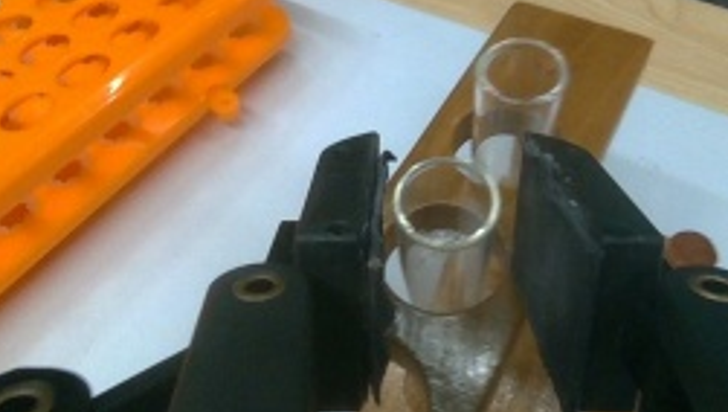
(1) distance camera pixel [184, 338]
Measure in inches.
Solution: 8.0in
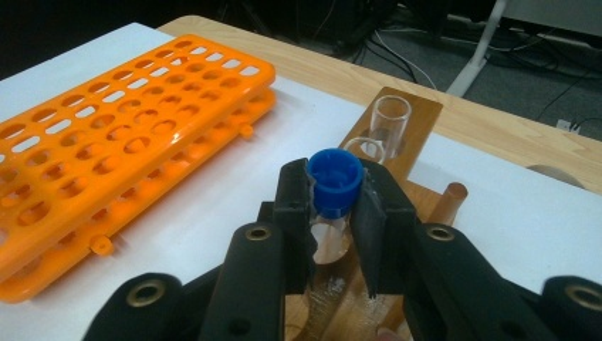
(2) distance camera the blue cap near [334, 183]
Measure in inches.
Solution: 3.4in
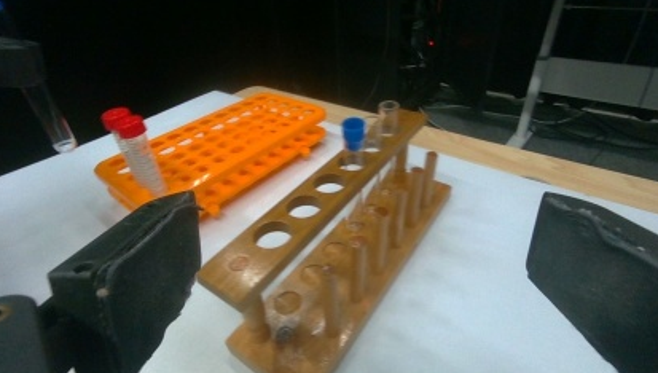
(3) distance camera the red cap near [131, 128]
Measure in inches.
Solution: 10.3in
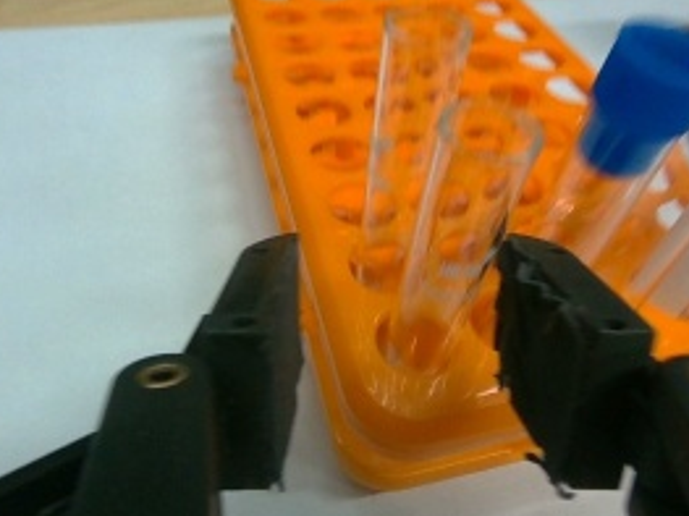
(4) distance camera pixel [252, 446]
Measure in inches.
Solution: 3.1in
